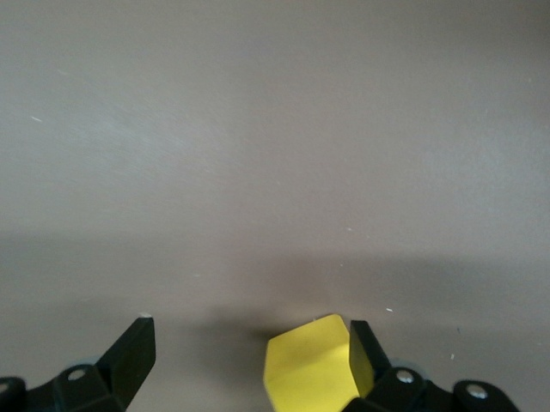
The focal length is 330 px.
the yellow block @ (308, 370) depth (from camera) (centimetres):
16.1
point-to-point distance the spot at pixel (401, 63)–the yellow block @ (308, 370) (centimetres):
18.4
measured depth of the spot at pixel (154, 60) (centimetres):
20.7
depth to the spot at pixel (401, 63) (centimetres):
20.4
